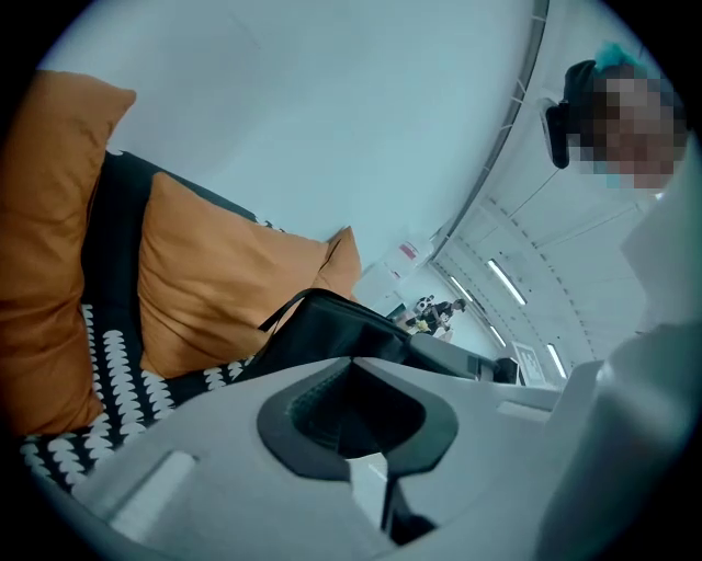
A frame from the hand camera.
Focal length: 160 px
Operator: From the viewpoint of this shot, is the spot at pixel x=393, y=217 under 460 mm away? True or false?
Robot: false
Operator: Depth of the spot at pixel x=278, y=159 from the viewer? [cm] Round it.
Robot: 35
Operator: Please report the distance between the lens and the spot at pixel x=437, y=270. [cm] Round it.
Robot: 547
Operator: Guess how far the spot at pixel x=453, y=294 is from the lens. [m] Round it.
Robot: 5.13
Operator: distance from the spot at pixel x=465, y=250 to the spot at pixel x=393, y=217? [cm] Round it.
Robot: 374
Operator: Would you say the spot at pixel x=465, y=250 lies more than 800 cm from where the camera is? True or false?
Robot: false
